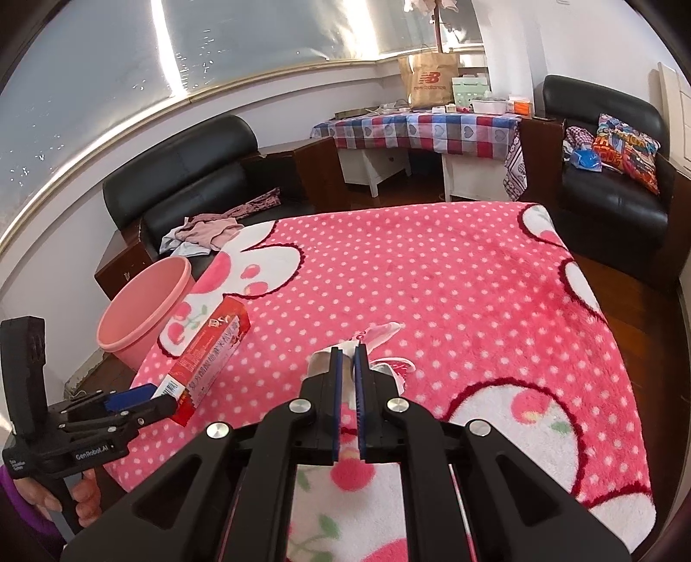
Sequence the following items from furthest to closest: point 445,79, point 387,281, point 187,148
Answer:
1. point 445,79
2. point 187,148
3. point 387,281

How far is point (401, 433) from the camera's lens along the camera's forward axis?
0.069m

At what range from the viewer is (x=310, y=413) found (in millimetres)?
75

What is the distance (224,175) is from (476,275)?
3.898ft

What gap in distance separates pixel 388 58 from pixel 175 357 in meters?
2.328

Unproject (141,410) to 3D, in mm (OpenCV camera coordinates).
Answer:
(-153, 94, 139)

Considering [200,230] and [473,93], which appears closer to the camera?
[200,230]

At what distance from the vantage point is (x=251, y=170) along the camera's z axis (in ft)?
3.528

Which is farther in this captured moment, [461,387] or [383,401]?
[461,387]

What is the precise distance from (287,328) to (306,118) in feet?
5.691

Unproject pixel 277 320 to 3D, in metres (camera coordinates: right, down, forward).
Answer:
(-0.075, 0.039, 0.280)

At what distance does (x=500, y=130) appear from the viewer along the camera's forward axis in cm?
84.7

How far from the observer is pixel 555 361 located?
16.2cm

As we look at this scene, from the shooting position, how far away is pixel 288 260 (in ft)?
1.188

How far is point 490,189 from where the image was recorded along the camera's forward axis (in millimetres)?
1112

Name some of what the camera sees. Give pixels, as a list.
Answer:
- window (129, 87)

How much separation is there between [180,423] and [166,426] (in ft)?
0.154

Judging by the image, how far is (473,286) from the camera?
0.822 ft
